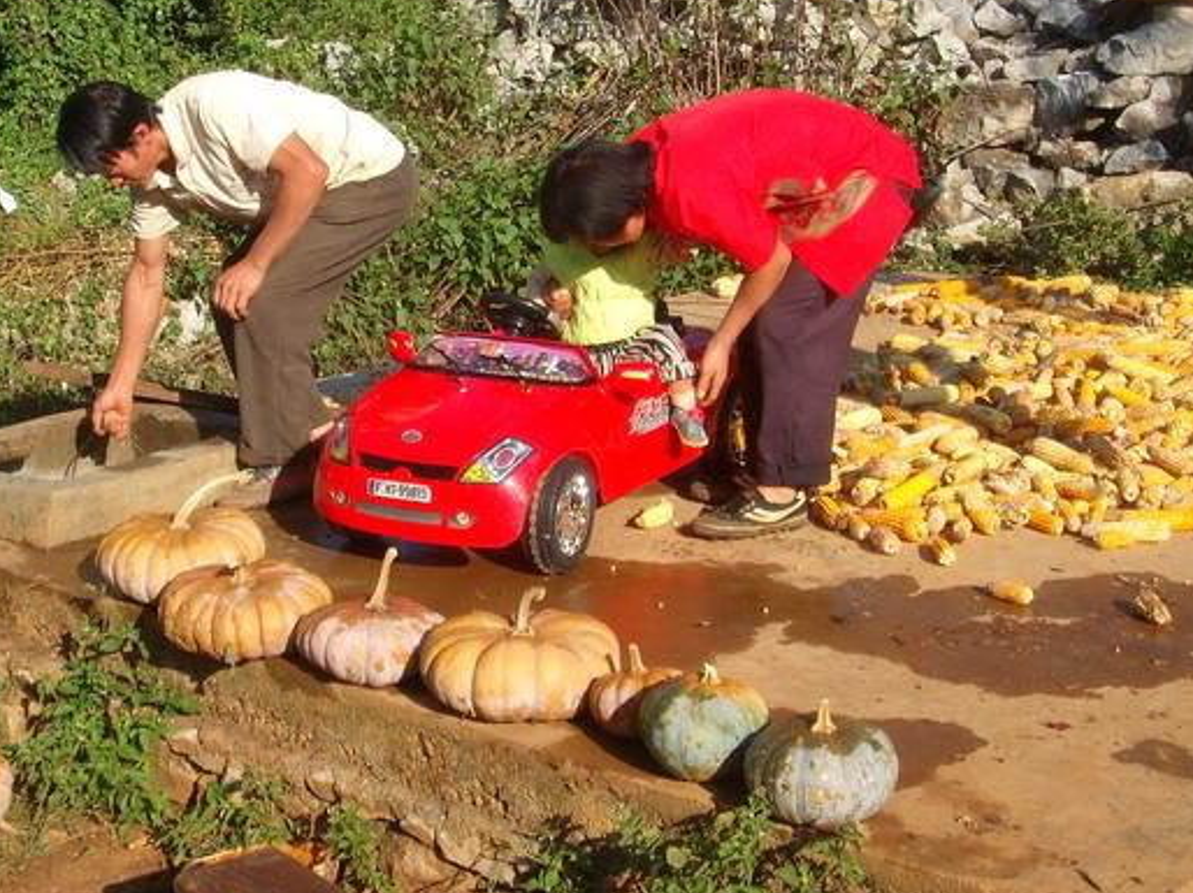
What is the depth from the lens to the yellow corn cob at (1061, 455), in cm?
614.6
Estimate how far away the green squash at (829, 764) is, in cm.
368.5
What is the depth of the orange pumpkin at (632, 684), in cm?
423.8
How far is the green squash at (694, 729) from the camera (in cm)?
395.9
